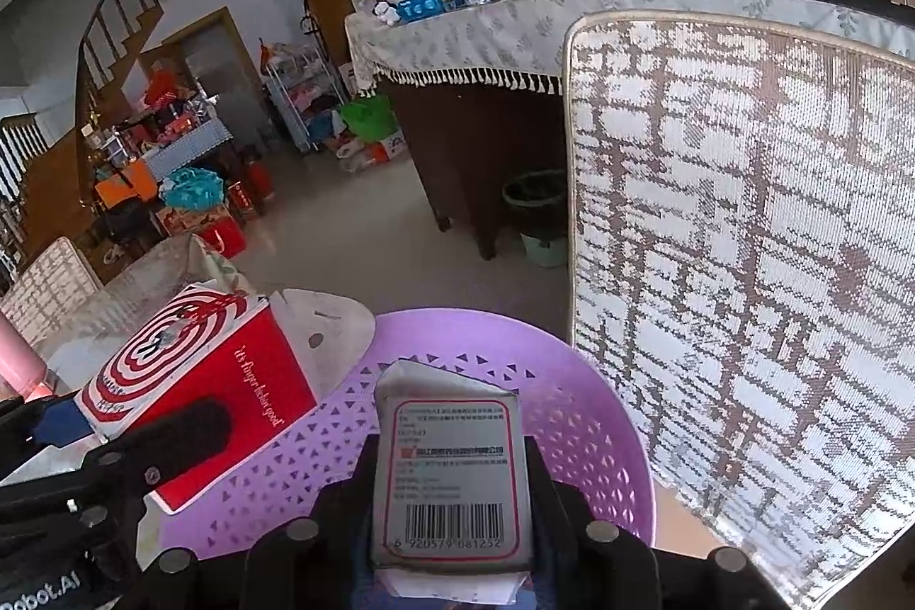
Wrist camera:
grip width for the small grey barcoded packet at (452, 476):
35 mm
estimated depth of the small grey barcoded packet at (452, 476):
94 mm
